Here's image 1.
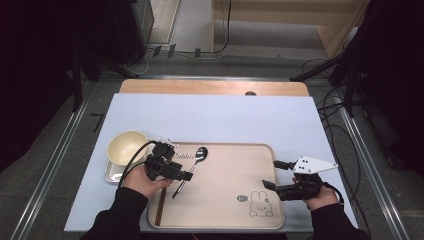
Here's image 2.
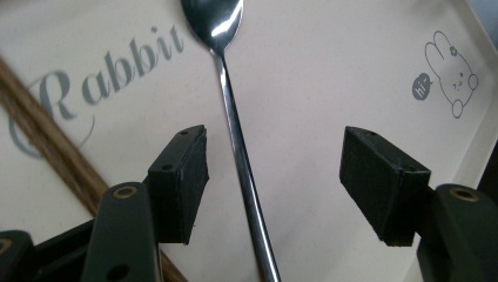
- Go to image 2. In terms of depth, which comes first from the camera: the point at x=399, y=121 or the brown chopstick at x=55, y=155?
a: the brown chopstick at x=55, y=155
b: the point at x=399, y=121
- a
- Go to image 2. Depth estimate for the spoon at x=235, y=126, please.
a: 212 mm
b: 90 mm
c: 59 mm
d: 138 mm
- d
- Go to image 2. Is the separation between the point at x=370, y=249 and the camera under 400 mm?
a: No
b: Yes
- b
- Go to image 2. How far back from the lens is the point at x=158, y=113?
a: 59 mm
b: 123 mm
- b
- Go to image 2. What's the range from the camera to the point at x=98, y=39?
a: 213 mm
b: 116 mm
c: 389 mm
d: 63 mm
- b
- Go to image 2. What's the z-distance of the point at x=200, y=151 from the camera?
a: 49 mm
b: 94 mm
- b
